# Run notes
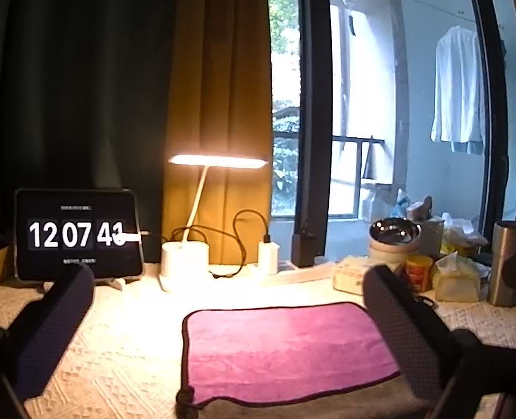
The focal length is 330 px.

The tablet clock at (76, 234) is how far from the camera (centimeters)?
53.9
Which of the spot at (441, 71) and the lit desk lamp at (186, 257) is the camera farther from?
spot at (441, 71)
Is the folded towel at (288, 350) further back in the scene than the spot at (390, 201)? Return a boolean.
False
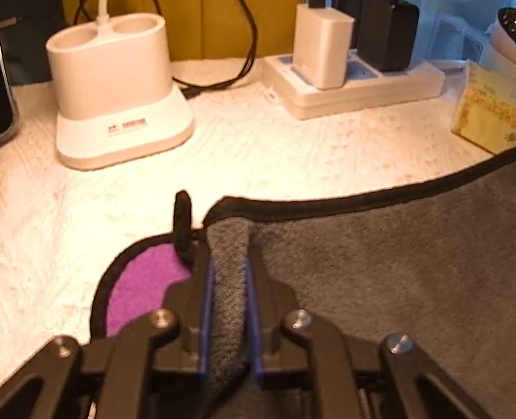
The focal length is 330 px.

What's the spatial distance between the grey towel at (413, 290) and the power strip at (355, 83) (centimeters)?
17.6
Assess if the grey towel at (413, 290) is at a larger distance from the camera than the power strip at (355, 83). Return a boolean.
False
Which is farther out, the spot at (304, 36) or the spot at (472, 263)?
spot at (304, 36)
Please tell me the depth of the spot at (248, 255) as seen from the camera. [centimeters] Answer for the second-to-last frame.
71.2
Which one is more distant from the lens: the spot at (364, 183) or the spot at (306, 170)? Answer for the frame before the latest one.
spot at (364, 183)
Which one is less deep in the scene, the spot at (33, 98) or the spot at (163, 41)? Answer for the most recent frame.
spot at (163, 41)
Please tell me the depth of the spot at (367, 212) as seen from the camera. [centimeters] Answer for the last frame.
17.4
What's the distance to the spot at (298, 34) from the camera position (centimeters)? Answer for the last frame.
22.9
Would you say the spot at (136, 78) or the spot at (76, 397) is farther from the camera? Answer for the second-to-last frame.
spot at (136, 78)
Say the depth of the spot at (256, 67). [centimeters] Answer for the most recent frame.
29.4
